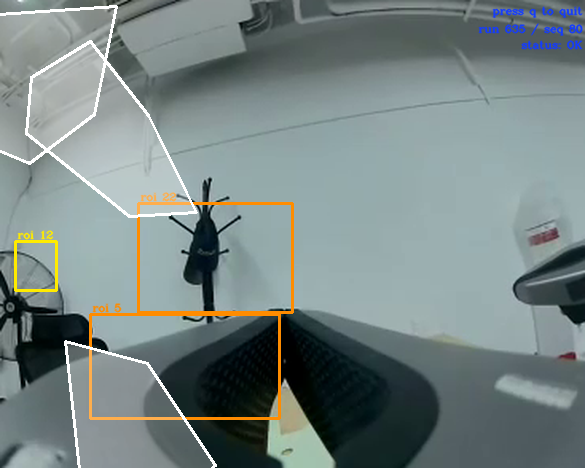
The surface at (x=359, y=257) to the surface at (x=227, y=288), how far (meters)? ~0.72 m
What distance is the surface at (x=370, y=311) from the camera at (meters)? ~1.18 m
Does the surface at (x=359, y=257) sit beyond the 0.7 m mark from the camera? yes
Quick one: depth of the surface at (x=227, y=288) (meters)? ~1.28 m
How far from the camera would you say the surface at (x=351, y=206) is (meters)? ~1.30 m
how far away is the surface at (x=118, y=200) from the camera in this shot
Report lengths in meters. ~1.48 m
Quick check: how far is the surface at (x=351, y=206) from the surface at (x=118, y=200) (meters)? ~1.59 m
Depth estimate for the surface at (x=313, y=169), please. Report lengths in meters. ~1.37 m
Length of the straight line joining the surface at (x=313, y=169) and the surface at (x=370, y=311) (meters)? ~0.84 m
